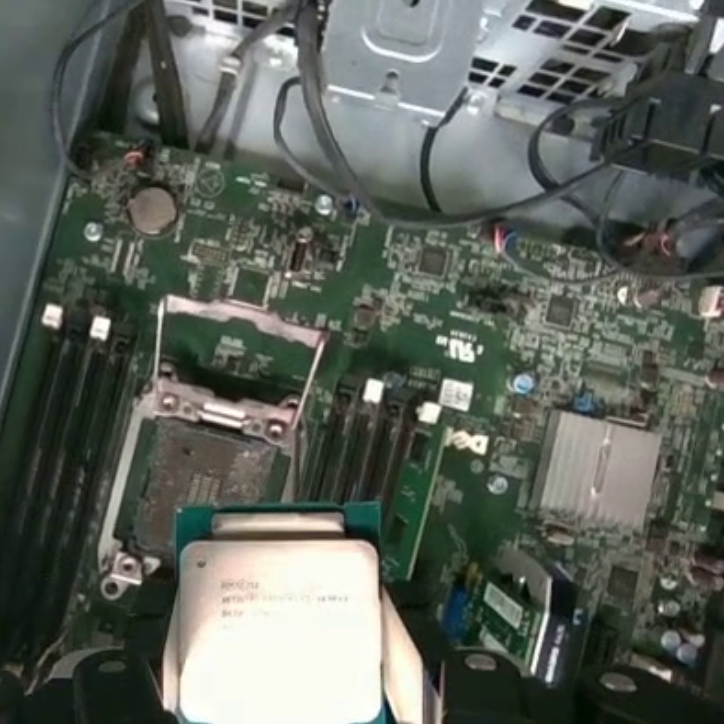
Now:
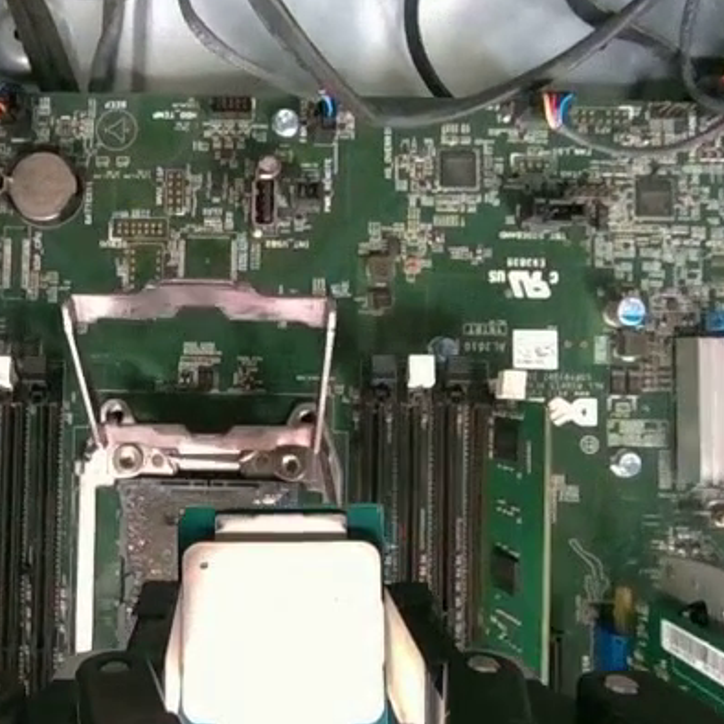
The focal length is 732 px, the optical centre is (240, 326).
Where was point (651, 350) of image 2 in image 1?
[533, 412]
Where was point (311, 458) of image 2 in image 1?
[289, 431]
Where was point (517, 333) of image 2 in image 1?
[446, 381]
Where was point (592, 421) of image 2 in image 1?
[482, 451]
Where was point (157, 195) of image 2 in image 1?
[226, 233]
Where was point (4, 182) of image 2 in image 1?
[128, 202]
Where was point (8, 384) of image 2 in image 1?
[103, 337]
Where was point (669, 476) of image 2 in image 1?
[525, 500]
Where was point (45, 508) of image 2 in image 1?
[105, 424]
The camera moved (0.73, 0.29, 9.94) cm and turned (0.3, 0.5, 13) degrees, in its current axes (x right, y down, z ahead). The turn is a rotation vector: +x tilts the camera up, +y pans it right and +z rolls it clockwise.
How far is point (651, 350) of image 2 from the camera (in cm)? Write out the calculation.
Match in image 1: (533, 412)
Lens distortion: small
Without the rotation = (533, 412) rotated by (-0.3, -0.5, -13) degrees = (538, 348)
Parallax in x = 538 − 651 = -113 px
Pixels from centre = 538 − 240 = 298 px
Depth = (focal length × move right − pixels from centre × move ahead) ÷ parallax = (732 × 0.73 − 298 × 9.94) ÷ (-113) = (534.36 − 2962.12) ÷ (-113) = -2427.76 ÷ (-113) = 21.5 cm
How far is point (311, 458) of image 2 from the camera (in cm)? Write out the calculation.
Match in image 1: (289, 431)
Lens distortion: small
Without the rotation = (289, 431) rotated by (-0.3, -0.5, -13) degrees = (305, 422)
Parallax in y = 422 − 458 = -36 px
Pixels from centre = 422 − 326 = 96 px
Depth = (focal length × move down − pixels from centre × move ahead) ÷ parallax = (732 × 0.29 − 96 × 9.94) ÷ (-36) = (212.28 − 954.24) ÷ (-36) = -741.96 ÷ (-36) = 20.6 cm
